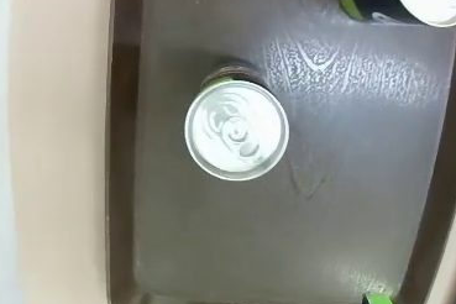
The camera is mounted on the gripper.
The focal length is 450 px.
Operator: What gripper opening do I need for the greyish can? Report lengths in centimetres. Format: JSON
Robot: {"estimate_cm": 5}
